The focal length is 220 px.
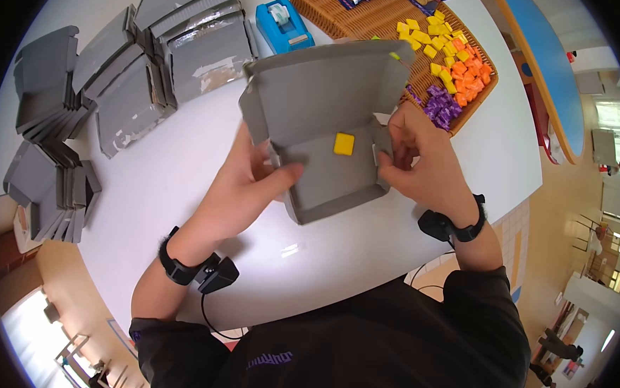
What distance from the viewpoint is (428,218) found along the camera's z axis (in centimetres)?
27.2

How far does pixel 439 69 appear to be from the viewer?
26.9cm

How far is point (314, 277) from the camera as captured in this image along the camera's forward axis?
1.025 ft

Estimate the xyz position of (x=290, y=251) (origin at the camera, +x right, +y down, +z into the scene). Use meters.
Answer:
(-0.029, 0.083, 0.308)

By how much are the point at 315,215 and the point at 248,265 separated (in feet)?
0.466

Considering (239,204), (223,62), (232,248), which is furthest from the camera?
(232,248)

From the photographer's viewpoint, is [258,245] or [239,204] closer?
[239,204]

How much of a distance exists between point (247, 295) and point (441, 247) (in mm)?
336

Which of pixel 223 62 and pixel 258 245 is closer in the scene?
pixel 223 62

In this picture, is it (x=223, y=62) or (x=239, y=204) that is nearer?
(x=239, y=204)

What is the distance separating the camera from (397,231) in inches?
12.25

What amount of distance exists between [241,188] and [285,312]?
0.234m

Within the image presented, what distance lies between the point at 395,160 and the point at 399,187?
0.144 feet

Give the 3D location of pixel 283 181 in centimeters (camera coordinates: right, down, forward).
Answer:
(-2.5, -1.2, 20.4)

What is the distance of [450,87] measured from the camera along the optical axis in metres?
0.271

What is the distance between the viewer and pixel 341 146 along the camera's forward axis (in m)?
0.246

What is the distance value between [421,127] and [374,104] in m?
0.057

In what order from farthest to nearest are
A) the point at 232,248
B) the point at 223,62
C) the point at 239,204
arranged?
the point at 232,248, the point at 223,62, the point at 239,204

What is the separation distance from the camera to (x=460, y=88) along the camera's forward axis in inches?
10.67

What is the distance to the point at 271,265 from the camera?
309mm

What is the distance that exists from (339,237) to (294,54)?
0.813ft

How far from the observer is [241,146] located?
205mm

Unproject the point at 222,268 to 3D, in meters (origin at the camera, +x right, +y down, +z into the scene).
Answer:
(-0.110, 0.092, 0.246)
